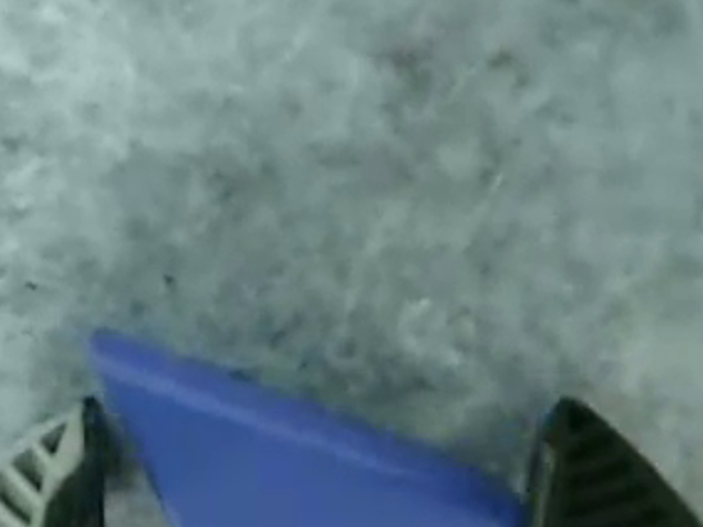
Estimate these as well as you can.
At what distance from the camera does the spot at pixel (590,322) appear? 11.2 cm
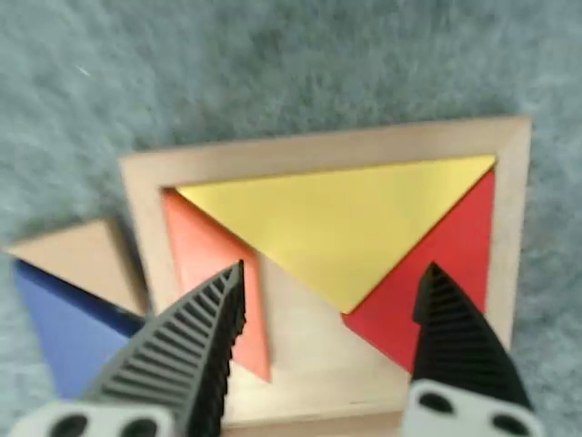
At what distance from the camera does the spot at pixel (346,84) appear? 12.0 cm
